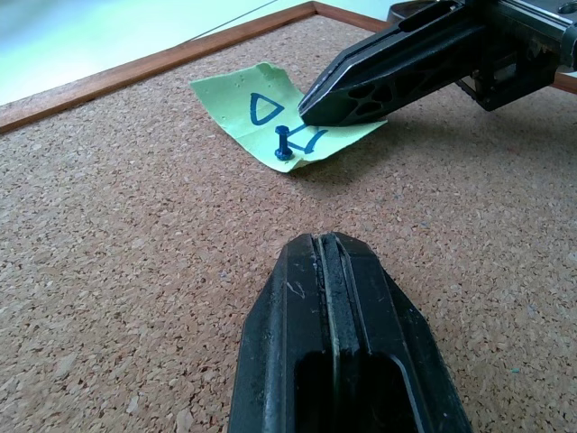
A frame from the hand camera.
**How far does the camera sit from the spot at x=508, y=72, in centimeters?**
Approximately 14.1 cm

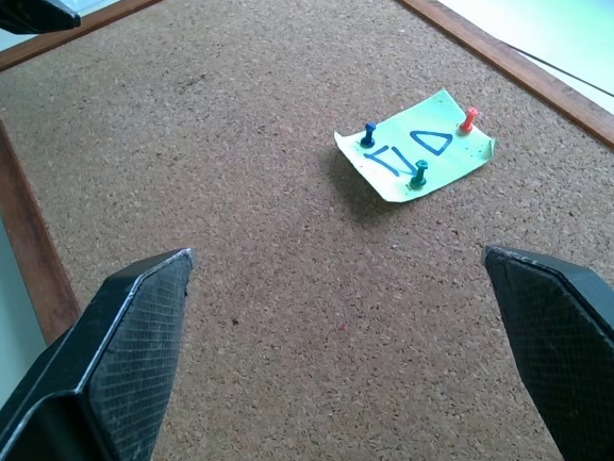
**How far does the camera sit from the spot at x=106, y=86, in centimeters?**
Approximately 27.0 cm

